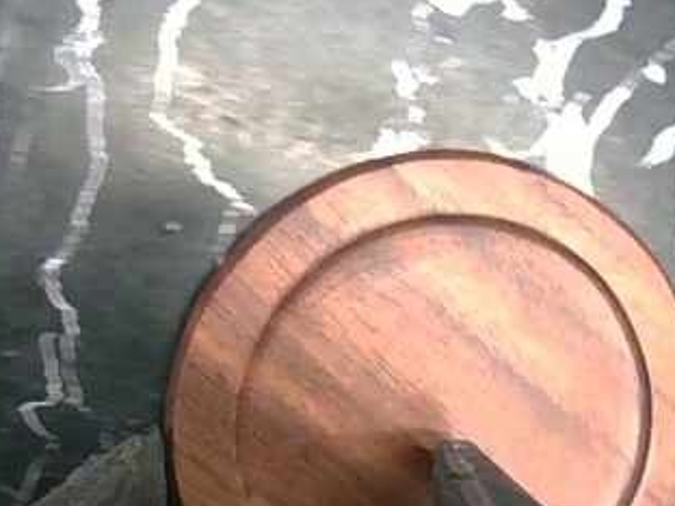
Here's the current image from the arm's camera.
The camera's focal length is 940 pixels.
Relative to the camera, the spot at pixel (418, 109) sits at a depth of 16 cm.
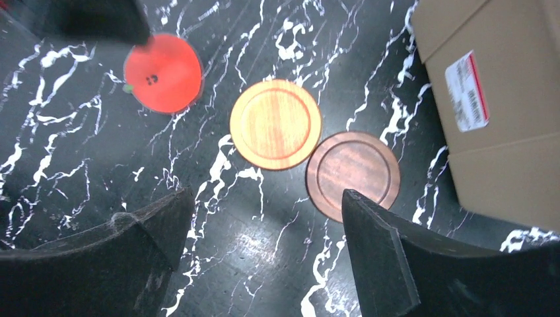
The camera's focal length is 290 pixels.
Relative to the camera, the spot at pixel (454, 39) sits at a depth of 22 cm.
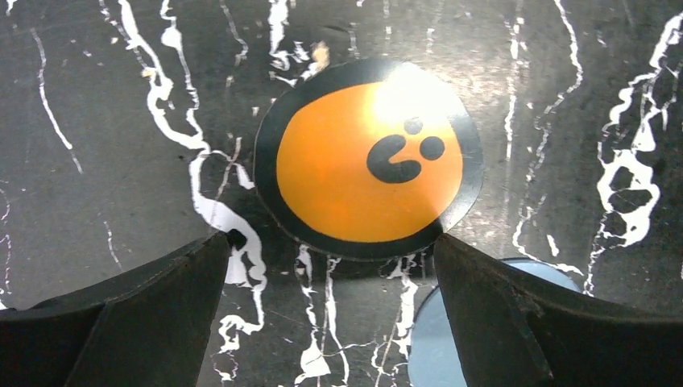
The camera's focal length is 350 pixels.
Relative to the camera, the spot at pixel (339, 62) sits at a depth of 13 cm.
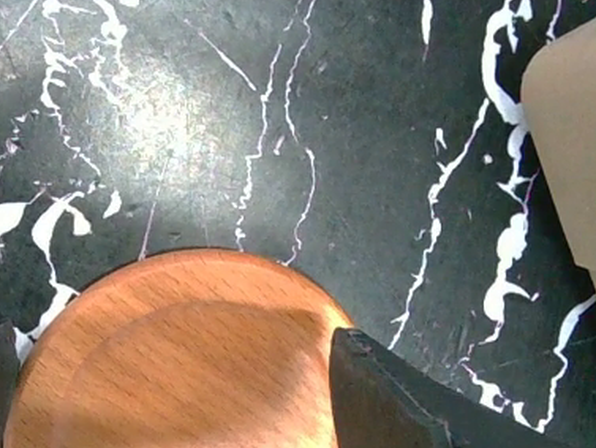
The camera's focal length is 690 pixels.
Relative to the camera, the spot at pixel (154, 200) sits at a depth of 15 cm.
